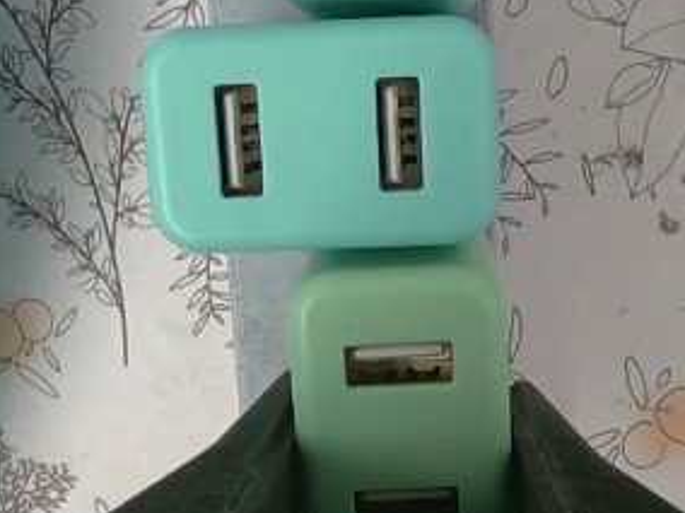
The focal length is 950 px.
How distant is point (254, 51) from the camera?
0.10 meters

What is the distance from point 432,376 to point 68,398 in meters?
0.11

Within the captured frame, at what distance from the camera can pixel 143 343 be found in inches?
7.47

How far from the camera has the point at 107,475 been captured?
19.6 cm

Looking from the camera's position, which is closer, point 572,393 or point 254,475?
point 254,475

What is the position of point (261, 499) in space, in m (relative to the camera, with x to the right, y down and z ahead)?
(-0.008, 0.024, 0.095)

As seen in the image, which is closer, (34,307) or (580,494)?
(580,494)

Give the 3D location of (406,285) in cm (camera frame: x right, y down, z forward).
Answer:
(0.7, 0.3, 10.8)

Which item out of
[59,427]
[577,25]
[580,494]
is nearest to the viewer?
[580,494]

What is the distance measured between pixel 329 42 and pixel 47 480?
130mm

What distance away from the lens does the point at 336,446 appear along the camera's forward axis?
112mm

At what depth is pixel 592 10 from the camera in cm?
17.0

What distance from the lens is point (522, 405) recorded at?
125mm

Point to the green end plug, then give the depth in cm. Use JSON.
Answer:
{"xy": [404, 425], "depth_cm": 11.1}

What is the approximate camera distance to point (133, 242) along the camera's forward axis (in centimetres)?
18.6

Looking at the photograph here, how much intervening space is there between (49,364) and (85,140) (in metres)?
0.04

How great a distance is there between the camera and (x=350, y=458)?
11.2cm

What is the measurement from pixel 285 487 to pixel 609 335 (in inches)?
4.01
